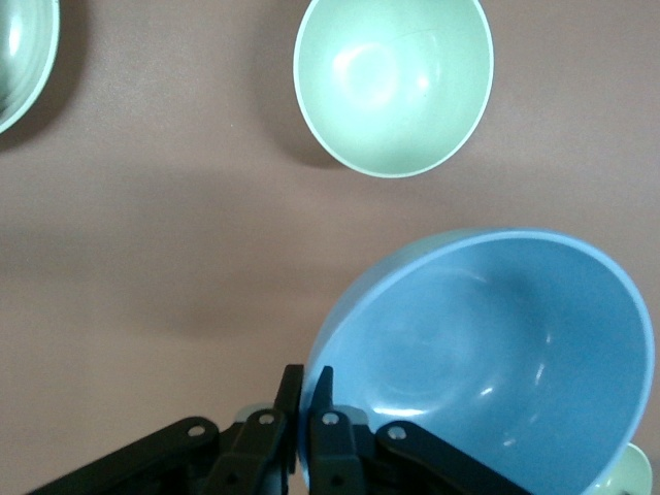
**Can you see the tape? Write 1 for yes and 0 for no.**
0

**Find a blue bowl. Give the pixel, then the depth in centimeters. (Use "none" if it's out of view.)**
(495, 352), 18.7 centimetres

